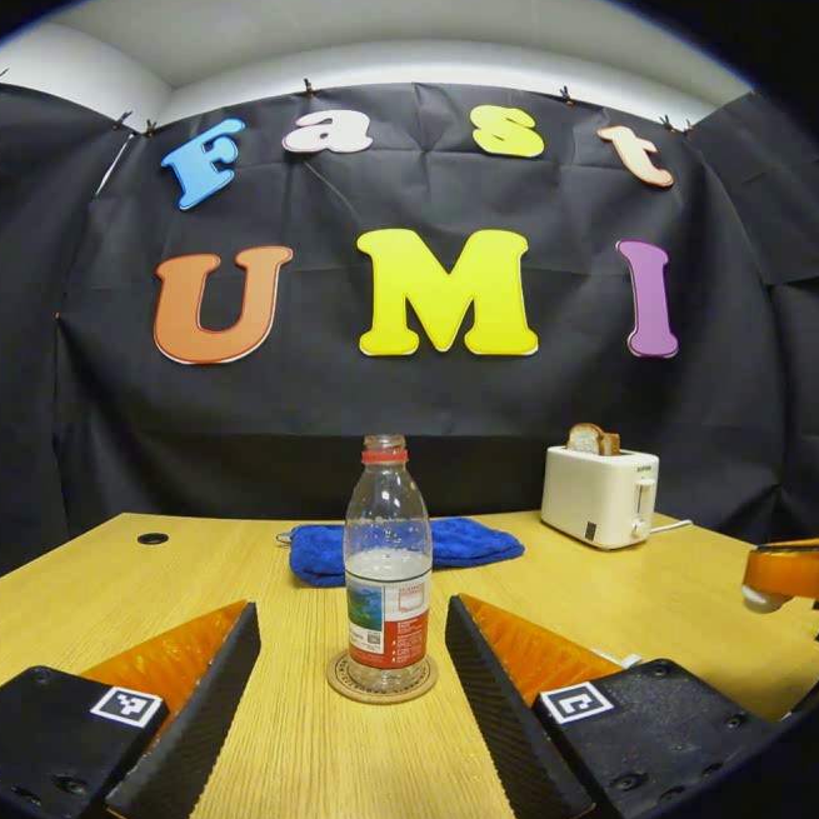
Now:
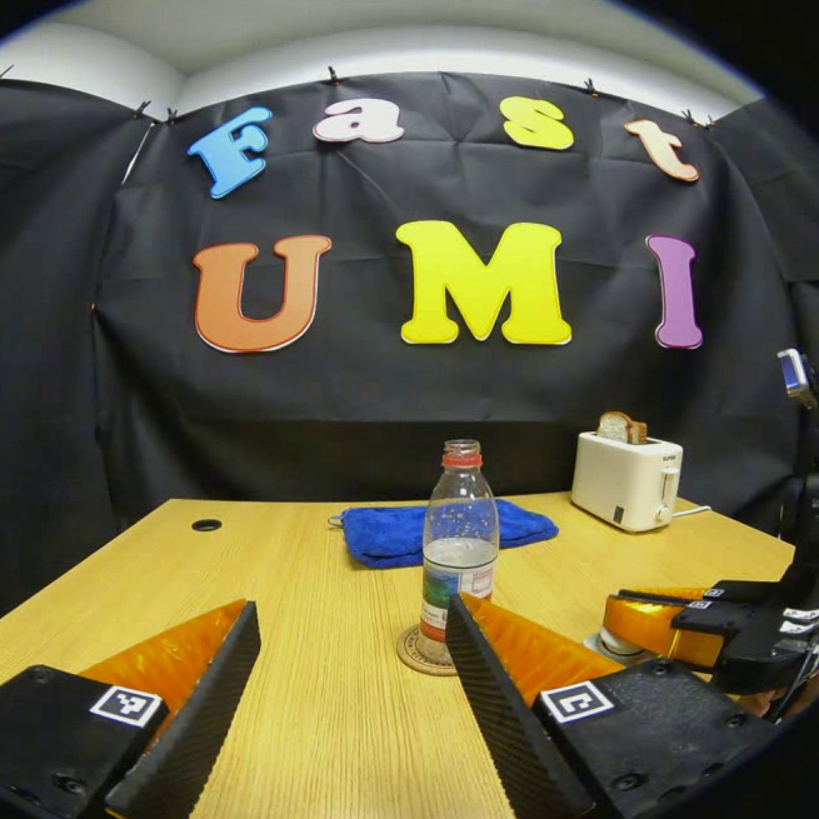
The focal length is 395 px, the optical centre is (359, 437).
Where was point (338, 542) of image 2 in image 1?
[283, 558]
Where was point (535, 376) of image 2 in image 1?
[500, 388]
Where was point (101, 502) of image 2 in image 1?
[56, 512]
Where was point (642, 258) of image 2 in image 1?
[613, 264]
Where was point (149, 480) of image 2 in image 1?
[104, 493]
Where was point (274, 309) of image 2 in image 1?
[232, 320]
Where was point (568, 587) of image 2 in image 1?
[534, 608]
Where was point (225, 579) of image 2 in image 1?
[165, 592]
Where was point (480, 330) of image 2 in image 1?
[442, 341]
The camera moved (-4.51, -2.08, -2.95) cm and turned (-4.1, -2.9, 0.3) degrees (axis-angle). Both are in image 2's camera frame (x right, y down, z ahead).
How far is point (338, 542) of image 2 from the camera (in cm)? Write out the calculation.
Same point in image 1: (283, 558)
Lens distortion: too large to triangulate
Depth ≈ 57.0 cm
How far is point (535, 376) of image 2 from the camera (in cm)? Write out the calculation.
Same point in image 1: (500, 388)
Lens distortion: too large to triangulate
Depth ≈ 70.3 cm
